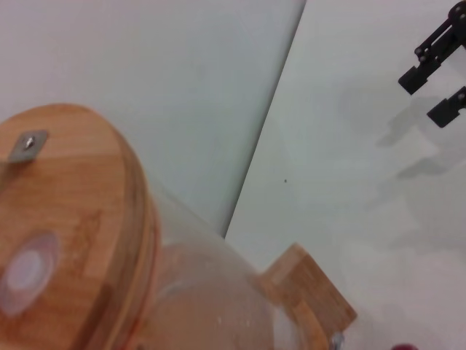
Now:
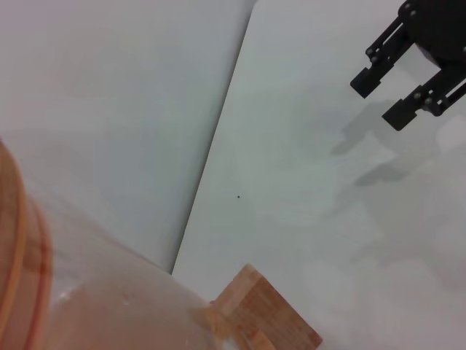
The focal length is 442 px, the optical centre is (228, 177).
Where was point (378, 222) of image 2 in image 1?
[416, 212]
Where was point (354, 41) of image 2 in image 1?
[405, 37]
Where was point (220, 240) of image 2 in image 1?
[266, 220]
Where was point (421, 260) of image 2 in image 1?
[454, 250]
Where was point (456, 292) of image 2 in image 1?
out of view
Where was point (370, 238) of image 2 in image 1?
[407, 226]
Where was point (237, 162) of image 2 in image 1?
[285, 150]
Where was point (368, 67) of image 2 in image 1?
[416, 66]
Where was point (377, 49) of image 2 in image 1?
[426, 49]
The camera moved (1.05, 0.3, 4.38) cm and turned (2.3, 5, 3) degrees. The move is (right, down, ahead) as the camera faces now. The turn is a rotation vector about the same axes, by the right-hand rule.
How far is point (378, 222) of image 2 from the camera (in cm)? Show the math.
In image 1: (416, 212)
Lens distortion: small
Without the rotation = (416, 212) rotated by (-2.3, -5, -3) degrees = (375, 220)
Disparity in x = 375 − 378 = -3 px, too small to triangulate
Estimated depth ≈ 40.1 cm
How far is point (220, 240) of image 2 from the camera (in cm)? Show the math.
In image 1: (266, 220)
Lens distortion: small
Without the rotation = (266, 220) rotated by (-2.3, -5, -3) degrees = (230, 237)
Disparity in x = 230 − 220 = 10 px
Pixels from centre = 230 − 228 = 2 px
Depth = (focal length × move right − pixels from centre × move ahead) ÷ disparity = (442 × 1.05 − 2 × 4.38) ÷ 10 = (464.1 − 8.76) ÷ 10 = 455.34 ÷ 10 = 45.5 cm
